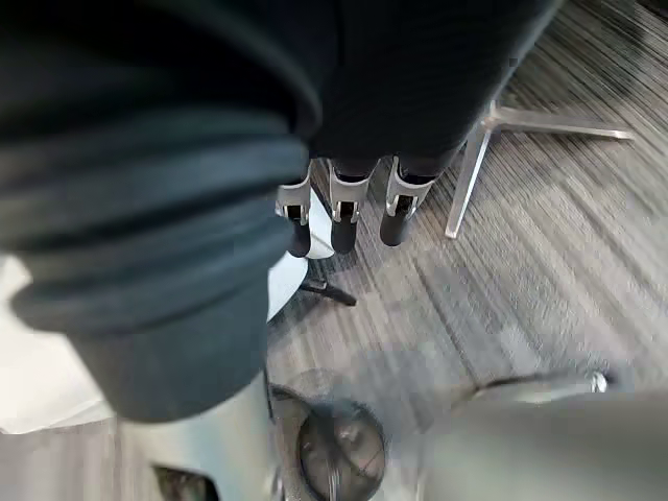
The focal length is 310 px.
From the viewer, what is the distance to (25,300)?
4.7cm

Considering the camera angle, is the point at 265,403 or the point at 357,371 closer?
the point at 265,403

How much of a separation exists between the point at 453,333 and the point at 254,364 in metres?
0.588

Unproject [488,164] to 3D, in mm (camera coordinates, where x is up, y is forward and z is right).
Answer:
(204, 648, 340)

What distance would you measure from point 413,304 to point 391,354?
0.110 m

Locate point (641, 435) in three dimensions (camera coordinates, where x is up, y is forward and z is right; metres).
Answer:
(-0.100, 0.177, 0.184)

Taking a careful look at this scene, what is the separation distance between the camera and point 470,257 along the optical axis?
2.002ft

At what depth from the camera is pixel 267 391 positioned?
0.076 m

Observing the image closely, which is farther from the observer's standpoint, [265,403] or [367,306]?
[367,306]

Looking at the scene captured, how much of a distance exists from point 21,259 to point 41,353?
0.627m

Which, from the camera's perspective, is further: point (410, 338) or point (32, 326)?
point (410, 338)

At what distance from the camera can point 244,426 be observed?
6.5 centimetres

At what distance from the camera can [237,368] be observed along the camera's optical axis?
0.061m

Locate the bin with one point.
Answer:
(340, 450)

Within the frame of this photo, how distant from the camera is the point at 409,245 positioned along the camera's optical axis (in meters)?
0.683

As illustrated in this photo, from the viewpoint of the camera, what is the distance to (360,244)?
742 mm

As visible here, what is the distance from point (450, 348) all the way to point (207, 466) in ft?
1.929

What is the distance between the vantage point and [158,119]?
43mm
